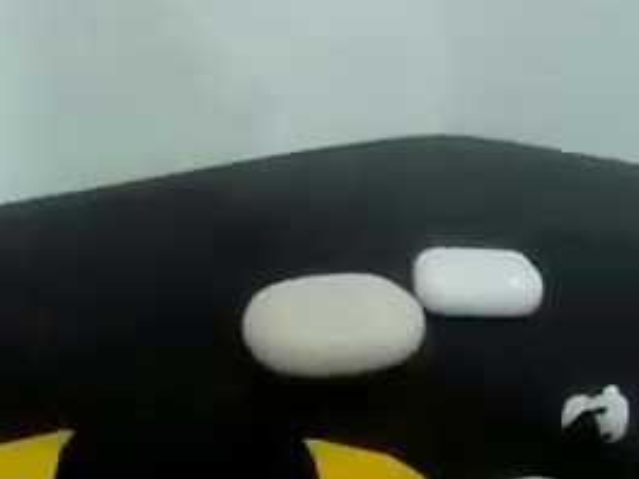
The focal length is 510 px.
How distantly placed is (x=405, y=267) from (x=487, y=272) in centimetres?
5.9

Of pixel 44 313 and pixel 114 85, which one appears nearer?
pixel 44 313

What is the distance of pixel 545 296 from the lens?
0.761ft

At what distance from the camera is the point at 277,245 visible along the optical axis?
11.68 inches

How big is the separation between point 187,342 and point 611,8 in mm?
698

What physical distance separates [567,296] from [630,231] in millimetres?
146

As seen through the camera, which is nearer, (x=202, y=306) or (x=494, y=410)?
(x=494, y=410)

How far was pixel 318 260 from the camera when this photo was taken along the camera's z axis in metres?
0.276

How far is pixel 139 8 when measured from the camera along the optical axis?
444mm

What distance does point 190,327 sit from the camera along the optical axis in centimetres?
20.2

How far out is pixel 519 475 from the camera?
12.3 cm

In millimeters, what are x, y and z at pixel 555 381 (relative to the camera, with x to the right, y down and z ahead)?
(87, 50, 166)

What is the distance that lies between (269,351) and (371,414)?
0.125 feet

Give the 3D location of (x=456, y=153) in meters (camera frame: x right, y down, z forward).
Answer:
(0.170, -0.100, 0.606)

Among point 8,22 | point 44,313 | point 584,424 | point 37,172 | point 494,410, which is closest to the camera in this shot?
point 584,424

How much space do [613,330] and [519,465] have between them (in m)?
0.103

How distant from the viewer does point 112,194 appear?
0.418 meters

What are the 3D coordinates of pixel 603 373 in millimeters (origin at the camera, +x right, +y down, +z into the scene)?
(110, 50, 167)

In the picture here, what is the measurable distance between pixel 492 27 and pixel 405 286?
0.630 metres

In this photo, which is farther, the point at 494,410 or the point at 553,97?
the point at 553,97

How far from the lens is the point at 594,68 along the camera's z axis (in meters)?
0.624

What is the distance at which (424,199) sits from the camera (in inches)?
15.77

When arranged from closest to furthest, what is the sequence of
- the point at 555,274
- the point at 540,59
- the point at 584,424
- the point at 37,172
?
the point at 584,424 < the point at 555,274 < the point at 37,172 < the point at 540,59
